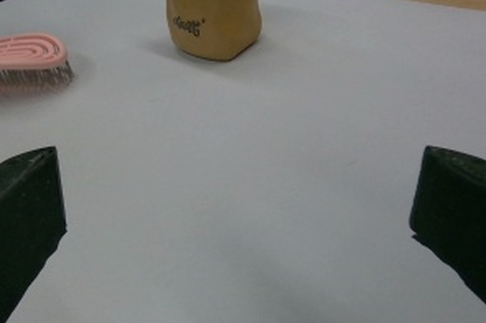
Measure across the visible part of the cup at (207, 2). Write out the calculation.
Actual span ≈ 7.8 cm
Edges: (166, 5), (258, 0)
Span in pixels = sqrt((258 - 166)^2 + (5 - 0)^2) = 92 px
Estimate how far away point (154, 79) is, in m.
0.307
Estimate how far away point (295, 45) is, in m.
0.314
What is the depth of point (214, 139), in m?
0.238
